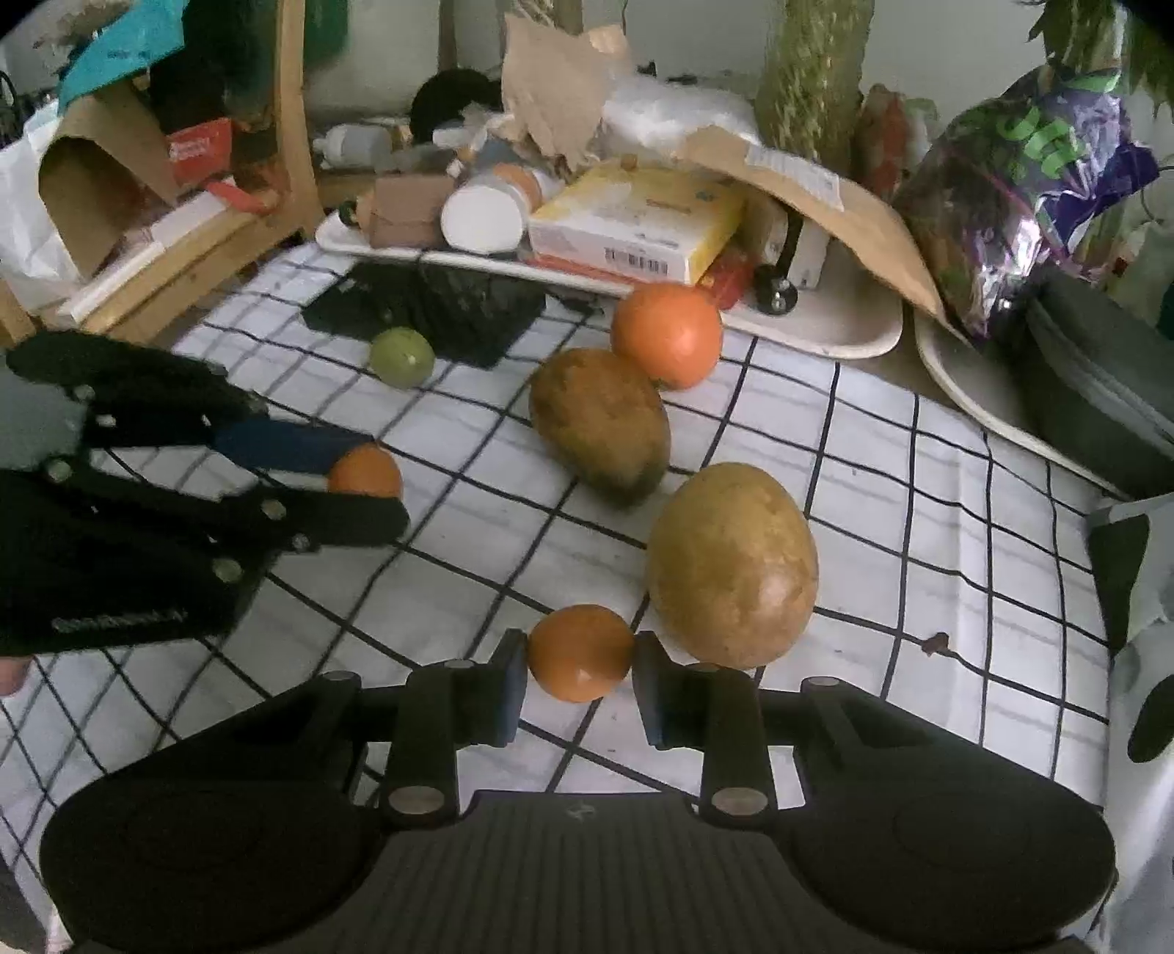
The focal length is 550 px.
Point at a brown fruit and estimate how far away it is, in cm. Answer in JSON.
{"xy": [731, 548], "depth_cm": 15.0}
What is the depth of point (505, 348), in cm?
27.1
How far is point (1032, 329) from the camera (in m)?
0.209
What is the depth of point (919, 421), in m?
0.236
